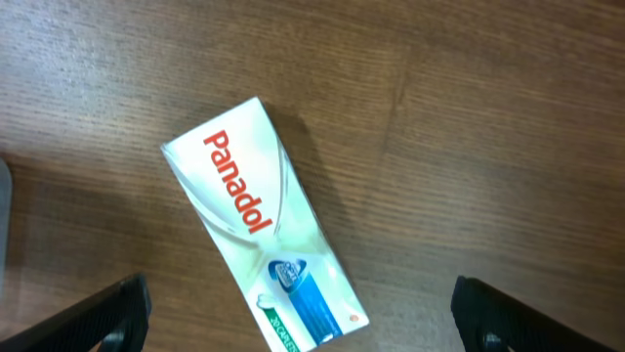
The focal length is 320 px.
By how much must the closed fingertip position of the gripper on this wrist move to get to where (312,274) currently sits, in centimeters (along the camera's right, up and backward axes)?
(0.2, -1.1, -5.1)

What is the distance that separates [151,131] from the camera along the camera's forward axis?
16.2 cm

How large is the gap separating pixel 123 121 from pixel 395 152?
0.465 ft

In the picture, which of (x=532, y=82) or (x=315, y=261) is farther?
(x=532, y=82)

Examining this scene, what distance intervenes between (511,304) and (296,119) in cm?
12.1

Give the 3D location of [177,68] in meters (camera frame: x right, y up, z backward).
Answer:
(-0.067, 0.053, -0.159)

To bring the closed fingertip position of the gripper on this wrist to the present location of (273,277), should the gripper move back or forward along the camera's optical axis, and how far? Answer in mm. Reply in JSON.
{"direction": "forward", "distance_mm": 50}

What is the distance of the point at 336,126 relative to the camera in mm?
166

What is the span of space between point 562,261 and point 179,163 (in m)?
0.21

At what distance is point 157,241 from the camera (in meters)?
0.17

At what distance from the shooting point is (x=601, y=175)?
0.577 ft

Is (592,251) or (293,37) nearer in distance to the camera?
(293,37)

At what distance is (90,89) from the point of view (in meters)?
0.16

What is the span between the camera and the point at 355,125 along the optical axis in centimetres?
16.6

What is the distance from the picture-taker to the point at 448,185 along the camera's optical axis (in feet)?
0.57

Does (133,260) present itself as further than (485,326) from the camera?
Yes

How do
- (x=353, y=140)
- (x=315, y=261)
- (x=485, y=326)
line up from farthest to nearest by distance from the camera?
(x=353, y=140) → (x=315, y=261) → (x=485, y=326)

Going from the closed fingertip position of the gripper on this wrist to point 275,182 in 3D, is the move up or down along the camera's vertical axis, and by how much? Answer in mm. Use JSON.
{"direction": "up", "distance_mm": 32}

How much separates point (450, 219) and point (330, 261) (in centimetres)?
7.6

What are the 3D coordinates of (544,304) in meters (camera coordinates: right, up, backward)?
(0.138, -0.076, -0.185)

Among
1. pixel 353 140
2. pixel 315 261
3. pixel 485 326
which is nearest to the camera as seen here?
pixel 485 326

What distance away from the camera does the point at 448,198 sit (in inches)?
6.84

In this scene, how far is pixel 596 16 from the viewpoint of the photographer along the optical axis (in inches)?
6.50

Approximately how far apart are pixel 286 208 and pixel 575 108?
0.17m

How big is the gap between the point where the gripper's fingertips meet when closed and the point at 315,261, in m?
0.05

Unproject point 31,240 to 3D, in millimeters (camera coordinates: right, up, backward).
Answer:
(-148, -35, -167)
